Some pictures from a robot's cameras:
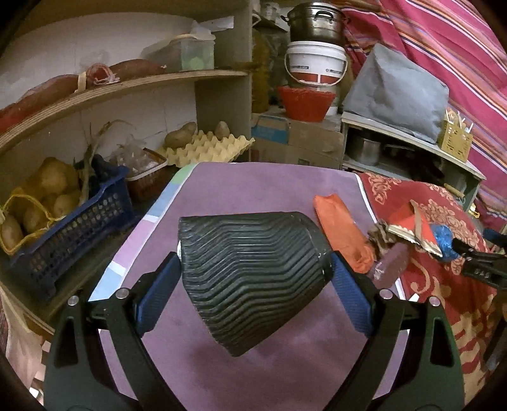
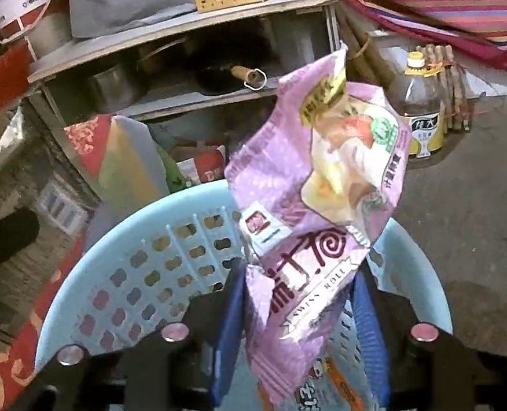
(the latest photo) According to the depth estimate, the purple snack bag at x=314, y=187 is 0.10 m from the camera.
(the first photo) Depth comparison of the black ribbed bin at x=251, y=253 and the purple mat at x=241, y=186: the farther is the purple mat.
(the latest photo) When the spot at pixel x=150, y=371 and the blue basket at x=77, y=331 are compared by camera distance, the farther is the blue basket at x=77, y=331.
